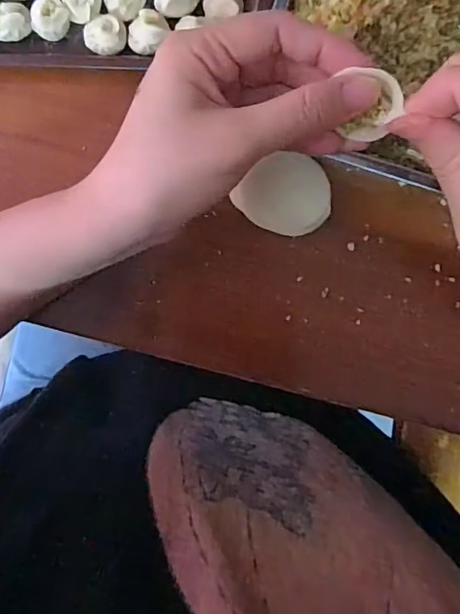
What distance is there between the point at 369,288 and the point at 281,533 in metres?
0.13

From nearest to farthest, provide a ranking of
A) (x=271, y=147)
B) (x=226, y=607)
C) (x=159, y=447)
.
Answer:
(x=271, y=147)
(x=226, y=607)
(x=159, y=447)

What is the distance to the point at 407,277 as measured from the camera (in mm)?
309

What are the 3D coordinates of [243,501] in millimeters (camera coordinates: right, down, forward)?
(2, 90, 290)

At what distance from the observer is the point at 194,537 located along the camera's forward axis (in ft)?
0.86

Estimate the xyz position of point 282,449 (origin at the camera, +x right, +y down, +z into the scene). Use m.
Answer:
(0.028, 0.081, 0.360)

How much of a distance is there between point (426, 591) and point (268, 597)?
0.258 feet

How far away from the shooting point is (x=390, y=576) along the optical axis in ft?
0.94

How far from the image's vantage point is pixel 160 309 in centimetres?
30.5

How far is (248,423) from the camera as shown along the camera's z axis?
0.39 metres

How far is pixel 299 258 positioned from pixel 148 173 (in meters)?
0.13

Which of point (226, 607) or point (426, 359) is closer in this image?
point (226, 607)

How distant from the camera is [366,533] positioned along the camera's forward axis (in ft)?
1.00

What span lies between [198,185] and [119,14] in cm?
14.3

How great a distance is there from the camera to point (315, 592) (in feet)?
0.88

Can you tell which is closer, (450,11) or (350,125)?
(350,125)

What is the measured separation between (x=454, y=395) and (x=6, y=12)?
1.107ft

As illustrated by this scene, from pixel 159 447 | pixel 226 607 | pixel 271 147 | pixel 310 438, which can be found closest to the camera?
pixel 271 147

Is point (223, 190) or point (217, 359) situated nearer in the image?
point (223, 190)

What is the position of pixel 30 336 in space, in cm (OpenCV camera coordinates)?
(-22.9, 2.9, 56.3)

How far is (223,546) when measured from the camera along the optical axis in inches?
10.40

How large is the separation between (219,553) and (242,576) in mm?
12

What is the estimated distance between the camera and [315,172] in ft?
0.90
